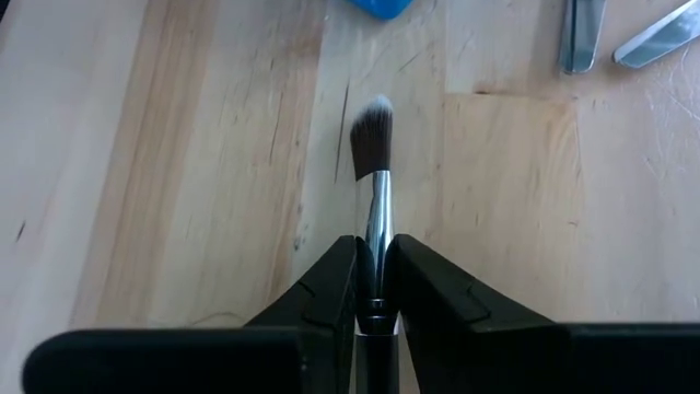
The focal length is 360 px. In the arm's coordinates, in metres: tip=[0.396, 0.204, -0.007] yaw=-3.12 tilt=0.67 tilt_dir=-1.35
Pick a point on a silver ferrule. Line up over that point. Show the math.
Silver ferrule: at (381, 213)
Going straight down, the gripper lands at: (381, 258)
Gap right in the picture: about 0.001 m
Gap up in the picture: about 0.011 m
Picture right, in the arm's axes = (cos(yaw), sin(yaw)) = (cos(-3.12), sin(-3.12)) = (-1.000, -0.022)
Picture up, in the arm's axes = (-sin(yaw), cos(yaw)) = (0.022, -1.000)
Move = gap right * picture right + gap up * picture up = 0.001 * (-1.000, -0.022) + 0.011 * (0.022, -1.000) = (-0.001, -0.011) m
New position = tip + move = (0.396, 0.204) + (-0.001, -0.011) = (0.395, 0.193) m
Length of the move = sqrt((-0.001)^2 + (-0.011)^2) = 0.011 m
Lined up to begin with (within 0.02 m)? 0.011 < 0.02, so yes
